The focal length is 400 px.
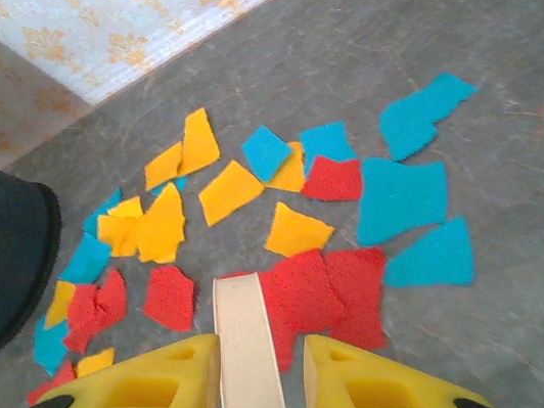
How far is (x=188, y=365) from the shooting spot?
74mm

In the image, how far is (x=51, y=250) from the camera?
18.19 inches

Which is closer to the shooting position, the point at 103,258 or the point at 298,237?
the point at 298,237

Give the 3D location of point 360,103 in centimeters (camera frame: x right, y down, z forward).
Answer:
(7.4, -8.4, 33.5)

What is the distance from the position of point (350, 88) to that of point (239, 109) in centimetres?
11.6

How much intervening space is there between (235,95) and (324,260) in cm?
20.8

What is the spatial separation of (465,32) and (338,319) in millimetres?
240

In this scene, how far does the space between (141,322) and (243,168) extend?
0.559ft

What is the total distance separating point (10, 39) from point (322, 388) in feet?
1.780

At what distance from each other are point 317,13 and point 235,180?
189mm

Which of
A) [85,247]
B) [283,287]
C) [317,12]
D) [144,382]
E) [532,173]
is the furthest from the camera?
[85,247]

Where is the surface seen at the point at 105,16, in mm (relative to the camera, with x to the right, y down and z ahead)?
(-188, -212, 445)

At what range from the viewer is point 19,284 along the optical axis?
43.1cm

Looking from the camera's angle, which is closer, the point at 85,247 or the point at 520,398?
the point at 520,398

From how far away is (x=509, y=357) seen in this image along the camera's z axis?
22.4 centimetres

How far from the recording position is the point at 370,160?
1.018ft

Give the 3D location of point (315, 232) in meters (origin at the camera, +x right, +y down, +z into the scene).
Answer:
(0.033, 0.022, 0.310)

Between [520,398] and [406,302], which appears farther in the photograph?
[406,302]

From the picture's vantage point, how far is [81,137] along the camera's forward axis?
53.6 centimetres

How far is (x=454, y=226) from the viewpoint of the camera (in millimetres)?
263

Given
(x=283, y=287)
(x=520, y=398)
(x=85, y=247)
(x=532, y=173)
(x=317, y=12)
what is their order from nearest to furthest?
(x=520, y=398), (x=532, y=173), (x=283, y=287), (x=317, y=12), (x=85, y=247)

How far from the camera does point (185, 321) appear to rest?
33.9 centimetres

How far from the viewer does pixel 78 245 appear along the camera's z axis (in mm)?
451
